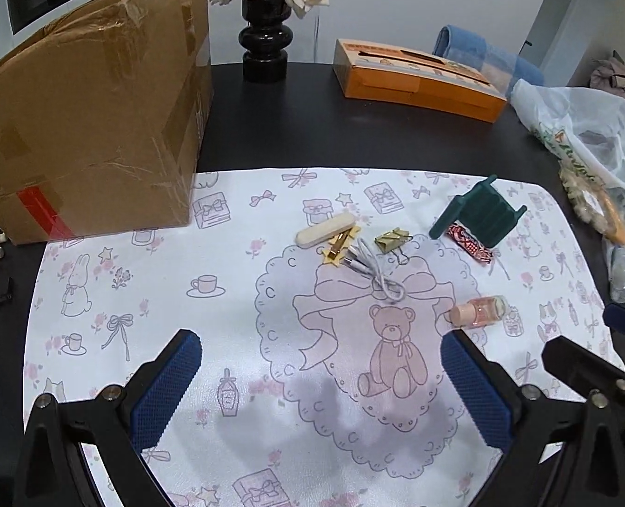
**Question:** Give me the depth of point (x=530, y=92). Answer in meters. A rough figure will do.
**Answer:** Around 0.47 meters.

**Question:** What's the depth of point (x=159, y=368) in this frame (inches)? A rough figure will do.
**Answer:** Looks like 3 inches.

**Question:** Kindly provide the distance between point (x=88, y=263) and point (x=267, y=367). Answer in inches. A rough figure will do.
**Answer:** ~9 inches

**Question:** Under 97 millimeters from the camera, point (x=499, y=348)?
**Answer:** nope

